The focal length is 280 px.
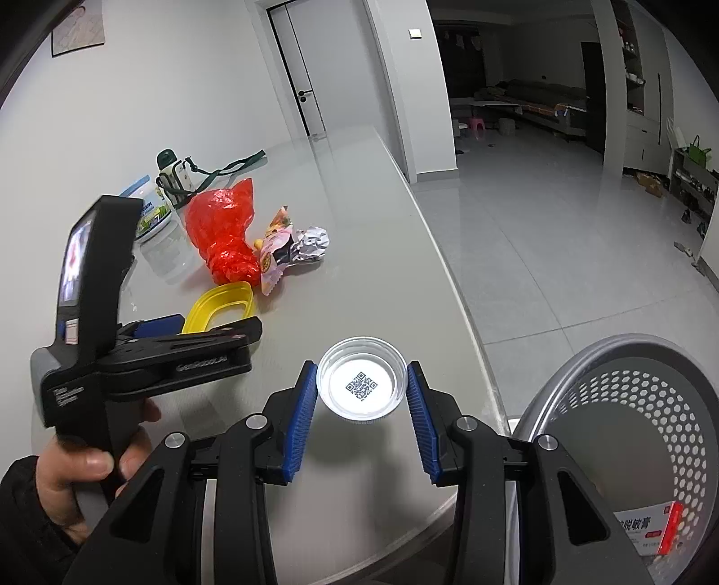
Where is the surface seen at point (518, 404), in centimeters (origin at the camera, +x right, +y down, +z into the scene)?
(53.9, 33.1, 79.5)

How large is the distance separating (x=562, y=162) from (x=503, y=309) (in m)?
2.501

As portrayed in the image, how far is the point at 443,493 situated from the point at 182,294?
1.137ft

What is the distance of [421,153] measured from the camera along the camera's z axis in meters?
2.019

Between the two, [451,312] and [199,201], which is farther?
[199,201]

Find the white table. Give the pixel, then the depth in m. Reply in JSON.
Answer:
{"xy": [360, 216], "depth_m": 0.317}

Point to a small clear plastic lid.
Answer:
(361, 386)

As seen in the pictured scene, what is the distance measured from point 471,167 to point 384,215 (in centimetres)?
249.7

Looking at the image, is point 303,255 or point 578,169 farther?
point 578,169

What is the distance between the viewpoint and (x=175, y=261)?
0.387 meters

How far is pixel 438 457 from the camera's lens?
6.6 cm

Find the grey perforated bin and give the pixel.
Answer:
(647,405)

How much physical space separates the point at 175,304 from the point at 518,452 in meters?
0.361

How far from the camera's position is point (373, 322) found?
19.8 cm

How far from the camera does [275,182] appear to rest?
1.740 feet

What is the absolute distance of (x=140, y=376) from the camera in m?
0.092

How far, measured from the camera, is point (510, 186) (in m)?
1.854

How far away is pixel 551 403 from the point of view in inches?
5.44

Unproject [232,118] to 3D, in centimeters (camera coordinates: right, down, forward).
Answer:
(-83.3, -122.1, 133.5)

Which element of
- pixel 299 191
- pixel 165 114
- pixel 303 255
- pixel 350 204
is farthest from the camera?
pixel 165 114
